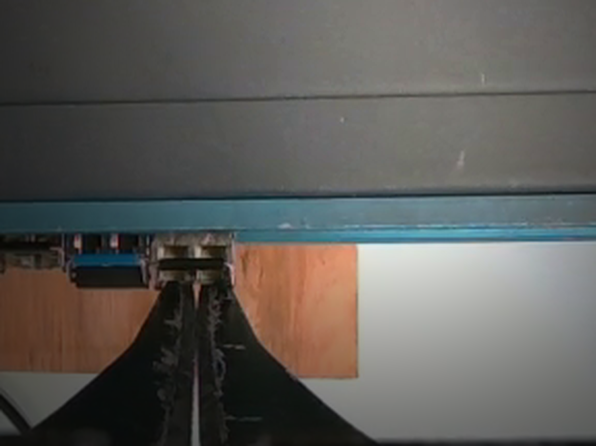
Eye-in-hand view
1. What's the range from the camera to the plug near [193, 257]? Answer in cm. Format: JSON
{"answer_cm": 13.8}
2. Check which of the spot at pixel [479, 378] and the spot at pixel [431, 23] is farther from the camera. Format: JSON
{"answer": "spot at pixel [479, 378]"}
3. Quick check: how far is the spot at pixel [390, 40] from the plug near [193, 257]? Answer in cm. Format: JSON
{"answer_cm": 4.8}
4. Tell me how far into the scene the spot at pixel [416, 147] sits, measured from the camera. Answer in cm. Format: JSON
{"answer_cm": 12.9}
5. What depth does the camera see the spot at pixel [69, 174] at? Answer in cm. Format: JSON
{"answer_cm": 12.6}
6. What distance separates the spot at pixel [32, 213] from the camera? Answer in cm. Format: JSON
{"answer_cm": 12.6}
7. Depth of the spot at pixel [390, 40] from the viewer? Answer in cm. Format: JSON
{"answer_cm": 13.1}
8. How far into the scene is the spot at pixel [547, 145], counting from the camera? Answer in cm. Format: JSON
{"answer_cm": 13.0}
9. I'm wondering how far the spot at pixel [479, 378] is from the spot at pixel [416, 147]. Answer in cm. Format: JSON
{"answer_cm": 33.4}
